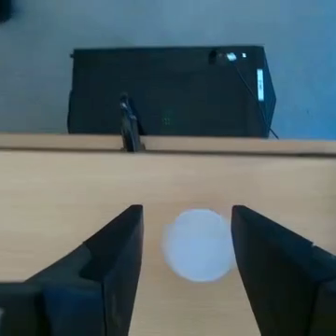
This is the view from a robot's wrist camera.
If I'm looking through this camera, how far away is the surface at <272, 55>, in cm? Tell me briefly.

The distance between the lens and the surface at <272, 55> is 122.1 centimetres.

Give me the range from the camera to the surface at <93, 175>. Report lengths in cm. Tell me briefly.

The surface at <93, 175> sits 17.6 centimetres from the camera.

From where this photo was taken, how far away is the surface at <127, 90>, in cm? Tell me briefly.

From where the picture was taken, the surface at <127, 90> is about 71.0 centimetres away.

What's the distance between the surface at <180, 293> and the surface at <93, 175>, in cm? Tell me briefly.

Measured in 3D, the distance from the surface at <180, 293> to the surface at <93, 175> is 8.3 centimetres.

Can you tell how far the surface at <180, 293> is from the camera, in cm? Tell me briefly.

The depth of the surface at <180, 293> is 16.6 centimetres.

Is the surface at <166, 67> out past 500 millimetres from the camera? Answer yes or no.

Yes.

